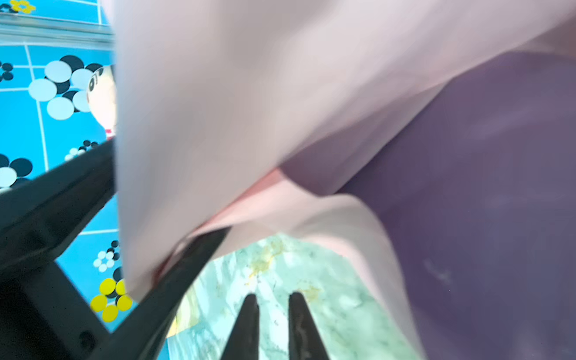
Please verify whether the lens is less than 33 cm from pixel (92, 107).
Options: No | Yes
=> No
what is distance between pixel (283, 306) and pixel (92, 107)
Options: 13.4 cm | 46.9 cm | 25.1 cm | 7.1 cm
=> 46.9 cm
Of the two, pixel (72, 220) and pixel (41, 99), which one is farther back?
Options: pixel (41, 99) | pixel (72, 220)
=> pixel (41, 99)
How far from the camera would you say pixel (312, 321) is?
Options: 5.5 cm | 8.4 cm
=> 8.4 cm
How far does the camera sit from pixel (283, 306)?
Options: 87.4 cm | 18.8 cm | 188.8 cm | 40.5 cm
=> 18.8 cm
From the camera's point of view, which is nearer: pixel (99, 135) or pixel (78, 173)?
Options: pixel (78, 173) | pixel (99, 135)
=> pixel (78, 173)
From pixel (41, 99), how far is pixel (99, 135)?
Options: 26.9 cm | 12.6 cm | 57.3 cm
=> 12.6 cm
